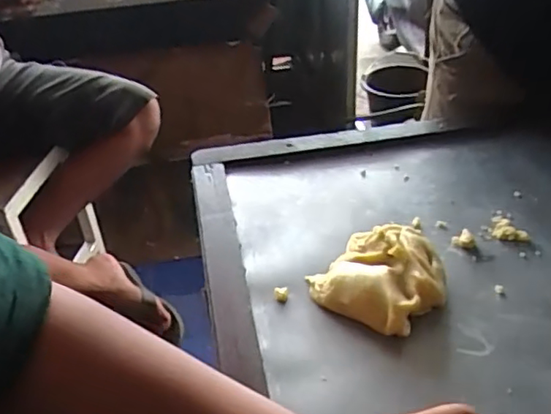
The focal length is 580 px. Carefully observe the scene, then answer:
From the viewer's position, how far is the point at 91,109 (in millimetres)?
1263

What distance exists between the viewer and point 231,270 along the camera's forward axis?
0.583m

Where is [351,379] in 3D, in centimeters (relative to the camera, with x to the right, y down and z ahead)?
(6.3, 14.2, 47.8)

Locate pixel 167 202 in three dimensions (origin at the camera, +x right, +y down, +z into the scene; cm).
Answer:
(-33.7, -1.5, 181.9)

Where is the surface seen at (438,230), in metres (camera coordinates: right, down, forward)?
(0.176, 0.025, 0.629)

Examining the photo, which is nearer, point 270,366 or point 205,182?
point 270,366

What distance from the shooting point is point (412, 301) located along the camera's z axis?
51.5 centimetres

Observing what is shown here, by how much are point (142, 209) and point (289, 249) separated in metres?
1.308

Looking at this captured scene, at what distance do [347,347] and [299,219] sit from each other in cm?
19.0

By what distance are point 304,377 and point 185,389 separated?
17.0 cm

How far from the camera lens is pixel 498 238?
24.09 inches

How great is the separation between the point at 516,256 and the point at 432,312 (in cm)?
12.8

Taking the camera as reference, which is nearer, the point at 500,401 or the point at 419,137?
the point at 500,401

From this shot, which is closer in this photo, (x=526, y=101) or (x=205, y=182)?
(x=205, y=182)

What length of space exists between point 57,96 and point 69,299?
37.79 inches

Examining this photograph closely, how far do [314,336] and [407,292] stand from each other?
9.2 centimetres

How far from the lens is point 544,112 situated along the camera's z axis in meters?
0.828

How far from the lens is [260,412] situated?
333mm

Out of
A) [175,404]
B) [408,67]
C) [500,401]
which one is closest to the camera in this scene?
[175,404]

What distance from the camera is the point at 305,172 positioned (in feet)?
2.390

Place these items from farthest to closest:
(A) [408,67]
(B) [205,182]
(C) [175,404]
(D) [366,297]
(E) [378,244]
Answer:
(A) [408,67]
(B) [205,182]
(E) [378,244]
(D) [366,297]
(C) [175,404]

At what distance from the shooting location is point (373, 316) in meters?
0.517

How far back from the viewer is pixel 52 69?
3.958ft
